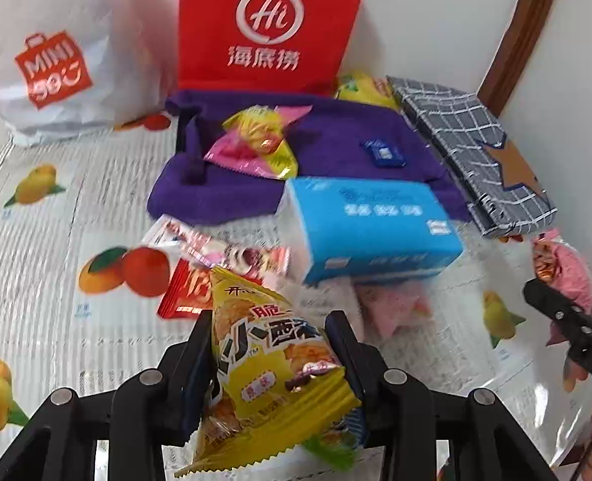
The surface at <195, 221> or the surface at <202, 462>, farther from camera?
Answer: the surface at <195, 221>
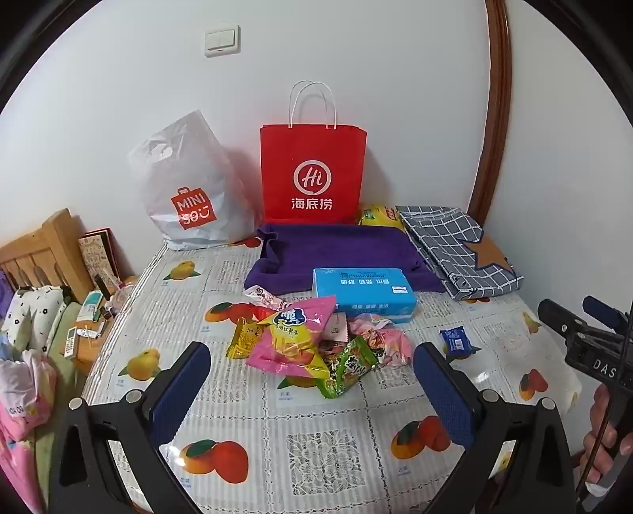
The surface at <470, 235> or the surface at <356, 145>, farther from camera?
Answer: the surface at <470, 235>
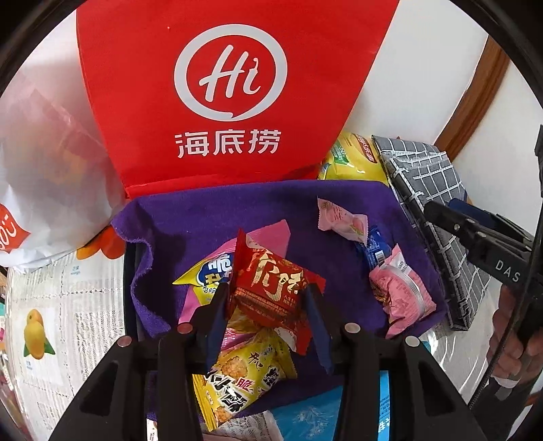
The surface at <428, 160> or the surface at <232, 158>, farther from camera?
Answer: the surface at <428, 160>
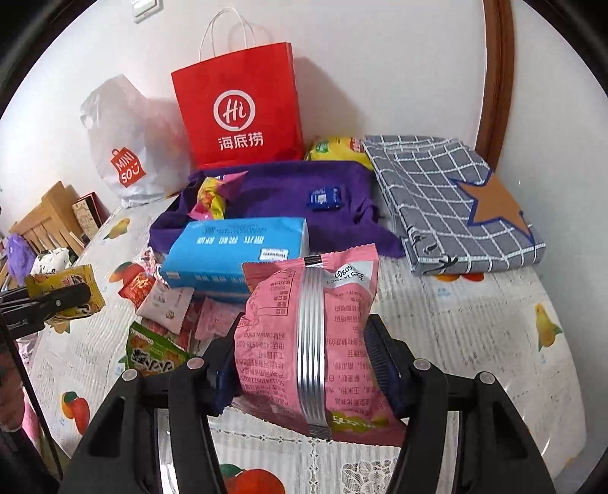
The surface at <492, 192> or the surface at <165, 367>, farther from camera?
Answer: the surface at <492, 192>
